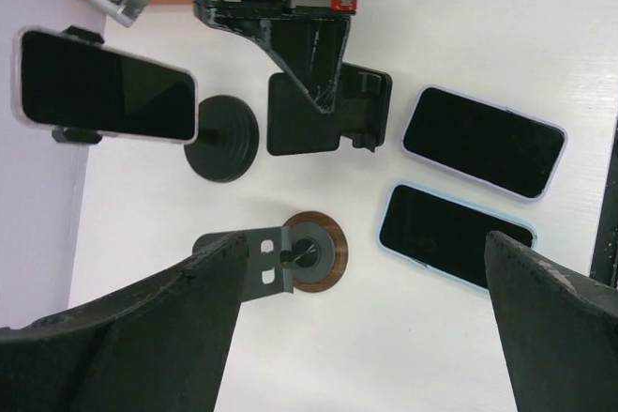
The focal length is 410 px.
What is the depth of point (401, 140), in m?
0.427
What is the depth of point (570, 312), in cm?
8.5
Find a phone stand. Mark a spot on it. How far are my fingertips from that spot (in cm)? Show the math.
Where the fingertips would meet: pixel (365, 239), depth: about 14.9 cm
Phone stand: pixel (221, 154), depth: about 50.7 cm
Forward = object depth - fingertip depth = 50.7 - 14.9 = 35.8 cm
Right of the fingertips: about -18.4 cm
Down from the fingertips: about -6.2 cm
Distance = sqrt(forward^2 + right^2 + down^2) = sqrt(35.8^2 + (-18.4)^2 + (-6.2)^2) = 40.7 cm
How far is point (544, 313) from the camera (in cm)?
9.7
